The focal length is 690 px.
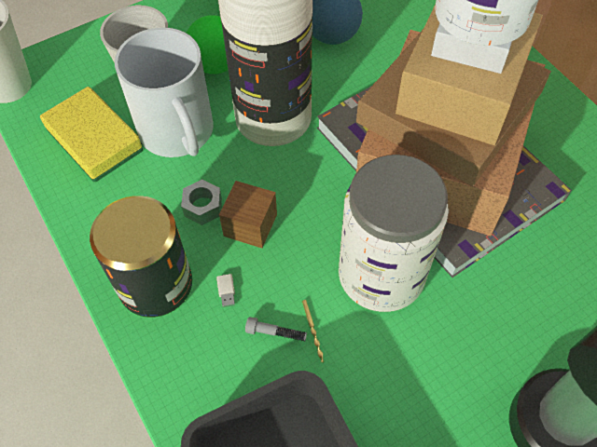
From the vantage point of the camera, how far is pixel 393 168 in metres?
0.572

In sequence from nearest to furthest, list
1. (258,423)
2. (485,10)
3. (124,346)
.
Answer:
(485,10) → (258,423) → (124,346)

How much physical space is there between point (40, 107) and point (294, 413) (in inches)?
18.36

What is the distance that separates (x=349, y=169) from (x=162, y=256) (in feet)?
0.845

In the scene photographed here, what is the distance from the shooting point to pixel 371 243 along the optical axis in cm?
55.8

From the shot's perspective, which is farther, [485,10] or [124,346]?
[124,346]

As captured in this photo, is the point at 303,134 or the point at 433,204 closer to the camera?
the point at 433,204

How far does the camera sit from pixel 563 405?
530mm

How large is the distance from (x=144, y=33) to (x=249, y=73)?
0.417 ft

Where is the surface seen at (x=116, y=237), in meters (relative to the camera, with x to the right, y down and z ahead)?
(-0.156, 0.012, 0.587)

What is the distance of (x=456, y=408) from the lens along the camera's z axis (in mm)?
619

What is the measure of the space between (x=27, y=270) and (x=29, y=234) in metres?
0.085

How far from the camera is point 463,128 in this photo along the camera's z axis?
610 millimetres

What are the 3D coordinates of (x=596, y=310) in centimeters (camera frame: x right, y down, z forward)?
(28.9, 8.4, 66.6)

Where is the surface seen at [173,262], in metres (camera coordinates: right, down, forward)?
(-0.110, 0.034, 0.605)

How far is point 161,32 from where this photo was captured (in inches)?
28.16

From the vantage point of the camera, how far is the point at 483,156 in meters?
0.606

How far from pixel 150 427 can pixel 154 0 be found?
55.2cm

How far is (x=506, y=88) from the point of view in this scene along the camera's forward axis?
0.573 metres

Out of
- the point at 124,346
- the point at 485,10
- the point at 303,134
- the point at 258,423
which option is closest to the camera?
the point at 485,10

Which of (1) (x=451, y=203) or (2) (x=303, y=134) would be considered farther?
(2) (x=303, y=134)

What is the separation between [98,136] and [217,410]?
0.341 meters

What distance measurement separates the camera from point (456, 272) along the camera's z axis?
687mm
